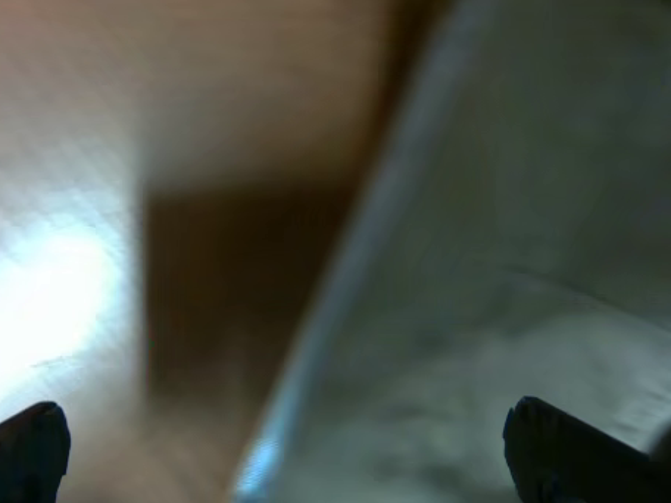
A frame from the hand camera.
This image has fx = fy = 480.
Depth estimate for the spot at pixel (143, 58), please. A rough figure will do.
Somewhere near 0.11 meters.
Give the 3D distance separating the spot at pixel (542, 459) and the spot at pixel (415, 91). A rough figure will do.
It comes to 0.09 meters.
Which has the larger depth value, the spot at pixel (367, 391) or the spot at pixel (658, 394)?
The spot at pixel (658, 394) is further.
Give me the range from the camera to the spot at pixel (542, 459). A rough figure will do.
About 0.09 meters from the camera.
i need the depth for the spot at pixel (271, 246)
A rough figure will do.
Estimated at 0.13 meters.
